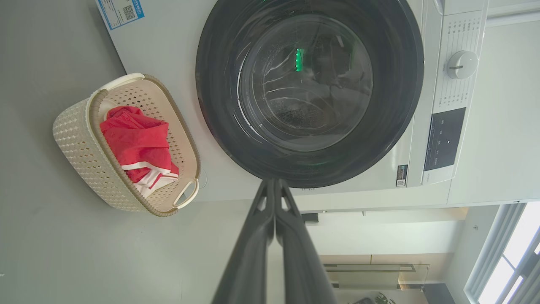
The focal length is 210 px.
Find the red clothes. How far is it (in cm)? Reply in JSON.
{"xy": [137, 143], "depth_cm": 41.7}
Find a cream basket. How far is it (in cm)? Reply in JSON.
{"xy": [79, 143], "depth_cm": 34.8}
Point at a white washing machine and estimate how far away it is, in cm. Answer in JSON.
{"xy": [439, 76], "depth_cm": 43.6}
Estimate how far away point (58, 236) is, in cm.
37.4
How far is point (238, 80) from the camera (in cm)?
48.3
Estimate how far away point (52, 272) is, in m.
0.361
